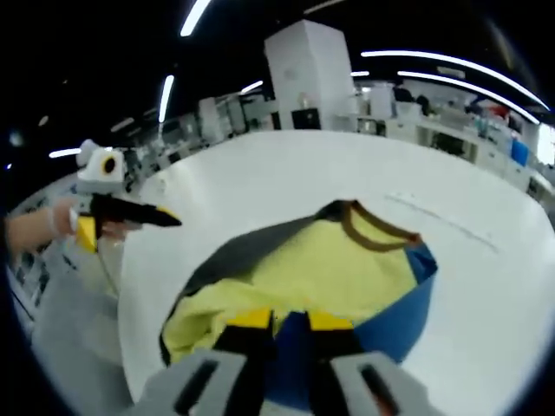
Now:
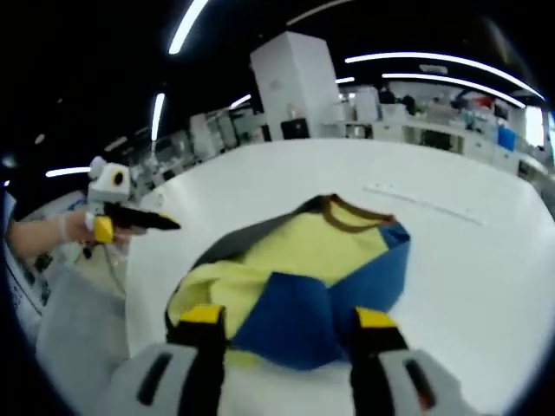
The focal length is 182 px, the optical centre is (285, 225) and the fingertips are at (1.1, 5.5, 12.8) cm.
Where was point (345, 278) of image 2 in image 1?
[375, 316]
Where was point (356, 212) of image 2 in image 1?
[380, 226]
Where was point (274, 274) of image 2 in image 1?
[292, 313]
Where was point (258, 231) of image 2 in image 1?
[270, 240]
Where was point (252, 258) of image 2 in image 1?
[260, 276]
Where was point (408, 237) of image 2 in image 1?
[434, 264]
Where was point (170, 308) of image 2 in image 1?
[165, 332]
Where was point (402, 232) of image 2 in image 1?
[429, 257]
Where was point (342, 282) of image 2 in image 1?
[371, 321]
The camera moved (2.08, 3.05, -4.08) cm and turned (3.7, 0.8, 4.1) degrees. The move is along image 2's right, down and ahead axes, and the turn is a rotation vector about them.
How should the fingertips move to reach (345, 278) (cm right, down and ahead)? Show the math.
Same point in image 1: (375, 316)
Lens distortion: too large to triangulate
Depth by eye ≈ 16.2 cm
Right of the camera ≈ 5.7 cm
Down from the camera ≈ 5.1 cm
From the fingertips = (right, down, depth) - fingertips = (5.7, 5.1, 16.2) - (1.1, 5.5, 12.8) = (4.6, -0.4, 3.4) cm
Is that point where the fingertips would close? no
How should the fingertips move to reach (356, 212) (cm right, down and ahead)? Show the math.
Same point in image 1: (380, 226)
Lens distortion: too large to triangulate
Depth by eye ≈ 30.7 cm
Right of the camera ≈ 12.7 cm
Down from the camera ≈ -2.2 cm
From the fingertips = (right, down, depth) - fingertips = (12.7, -2.2, 30.7) - (1.1, 5.5, 12.8) = (11.6, -7.7, 17.9) cm
Is that point where the fingertips would close? no
